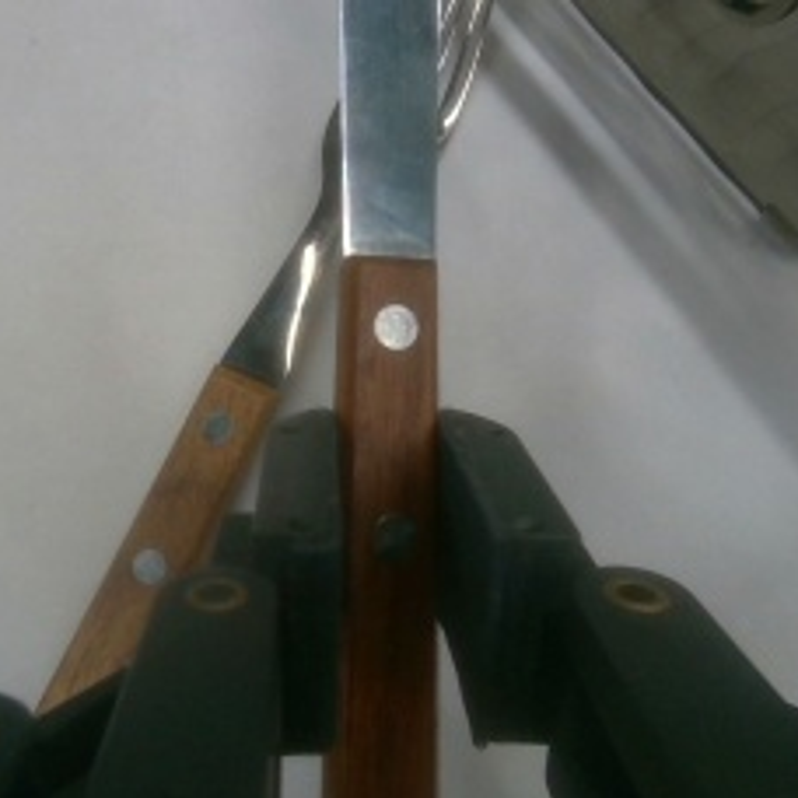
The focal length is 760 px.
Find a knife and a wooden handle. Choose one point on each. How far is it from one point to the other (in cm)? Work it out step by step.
Knife: at (383, 761), depth ≈ 8.5 cm
Wooden handle: at (166, 544), depth ≈ 13.4 cm
Offset across the image ≈ 3.8 cm
Depth offset = 13.4 - 8.5 = 4.9 cm
Straight-line distance = √(offset across the image² + depth offset²) = √(3.8² + 4.9²) = 6.2 cm
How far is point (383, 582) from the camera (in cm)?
8.5
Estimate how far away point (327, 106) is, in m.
0.159
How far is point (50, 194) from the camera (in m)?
0.162
